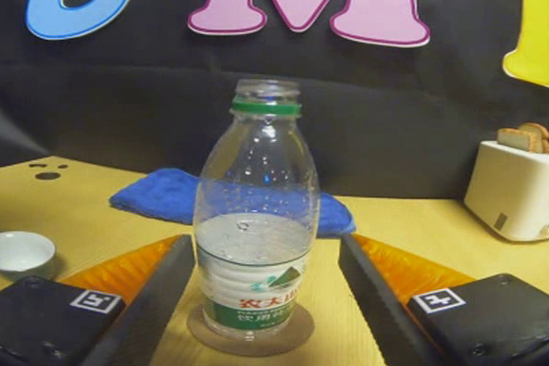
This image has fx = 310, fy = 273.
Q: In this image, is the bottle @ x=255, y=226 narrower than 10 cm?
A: Yep
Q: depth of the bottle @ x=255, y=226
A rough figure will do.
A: I'd say 16 cm.
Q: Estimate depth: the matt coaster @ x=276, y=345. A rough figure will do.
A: Somewhere near 19 cm.
